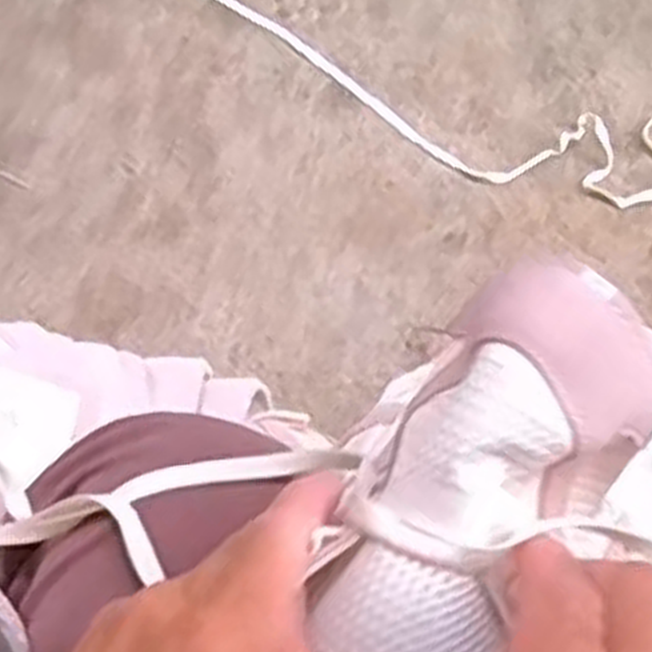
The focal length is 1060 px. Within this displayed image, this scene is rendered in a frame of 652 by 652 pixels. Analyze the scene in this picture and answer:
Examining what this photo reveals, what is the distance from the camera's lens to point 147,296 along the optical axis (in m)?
0.910

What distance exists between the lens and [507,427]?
11.91 inches

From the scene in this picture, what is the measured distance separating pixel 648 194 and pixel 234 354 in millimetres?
389

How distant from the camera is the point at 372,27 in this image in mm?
1019

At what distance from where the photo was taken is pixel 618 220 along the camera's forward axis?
35.83 inches

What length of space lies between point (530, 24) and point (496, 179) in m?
0.188

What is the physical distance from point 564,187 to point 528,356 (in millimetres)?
649

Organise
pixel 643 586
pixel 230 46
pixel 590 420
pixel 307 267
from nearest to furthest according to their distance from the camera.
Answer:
pixel 643 586 → pixel 590 420 → pixel 307 267 → pixel 230 46

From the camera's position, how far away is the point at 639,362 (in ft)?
1.024

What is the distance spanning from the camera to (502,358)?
0.306 metres

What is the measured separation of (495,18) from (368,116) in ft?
0.562

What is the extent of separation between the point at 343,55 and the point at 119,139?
22.7 cm

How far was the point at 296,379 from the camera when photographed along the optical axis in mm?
863

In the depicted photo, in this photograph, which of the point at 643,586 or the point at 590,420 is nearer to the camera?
the point at 643,586

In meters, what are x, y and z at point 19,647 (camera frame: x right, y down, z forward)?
(-0.103, 0.108, 0.371)

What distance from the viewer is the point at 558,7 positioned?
3.334ft

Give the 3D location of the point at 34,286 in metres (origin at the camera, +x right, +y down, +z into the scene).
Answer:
(-0.249, -0.035, 0.921)

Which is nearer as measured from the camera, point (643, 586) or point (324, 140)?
point (643, 586)

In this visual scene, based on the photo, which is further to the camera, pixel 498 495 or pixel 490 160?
pixel 490 160

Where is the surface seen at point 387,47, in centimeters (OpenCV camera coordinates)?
(5.9, -27.0, 101.1)

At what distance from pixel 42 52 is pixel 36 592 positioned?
0.754 meters

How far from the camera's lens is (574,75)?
0.978 m

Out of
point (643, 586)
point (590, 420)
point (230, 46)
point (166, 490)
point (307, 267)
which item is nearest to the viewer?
point (643, 586)
